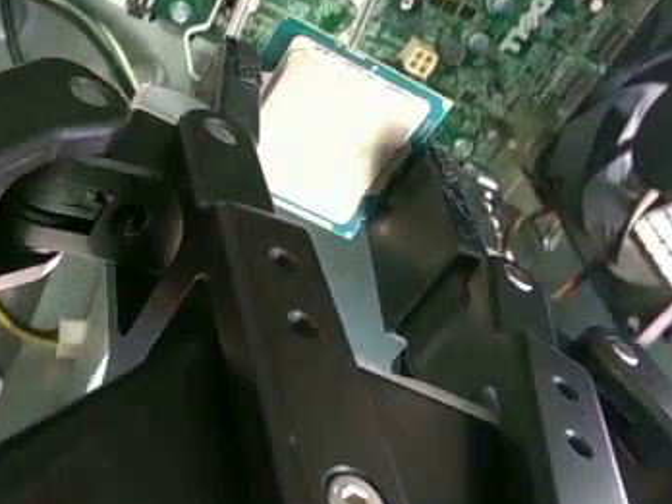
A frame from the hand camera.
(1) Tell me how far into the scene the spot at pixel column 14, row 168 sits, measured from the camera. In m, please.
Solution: 0.087 metres
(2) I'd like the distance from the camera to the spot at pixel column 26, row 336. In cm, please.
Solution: 27.6 centimetres
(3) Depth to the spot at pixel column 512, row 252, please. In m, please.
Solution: 0.312 metres
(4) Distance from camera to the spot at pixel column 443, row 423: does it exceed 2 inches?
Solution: yes
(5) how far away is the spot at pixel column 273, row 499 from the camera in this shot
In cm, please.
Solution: 6.3 centimetres
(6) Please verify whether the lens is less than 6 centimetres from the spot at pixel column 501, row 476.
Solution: no
